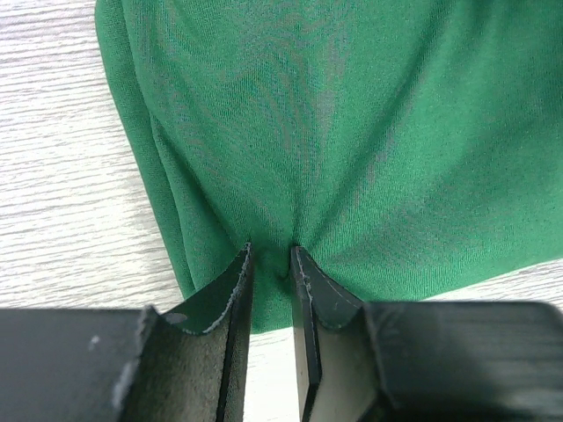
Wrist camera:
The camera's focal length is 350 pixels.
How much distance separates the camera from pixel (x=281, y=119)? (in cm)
About 14.1 cm.
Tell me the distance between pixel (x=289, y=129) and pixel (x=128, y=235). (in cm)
8.1 cm
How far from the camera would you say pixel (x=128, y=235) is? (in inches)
Depth: 5.8 in.
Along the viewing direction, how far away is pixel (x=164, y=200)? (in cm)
14.2 cm from the camera.
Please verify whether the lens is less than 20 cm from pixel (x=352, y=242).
yes
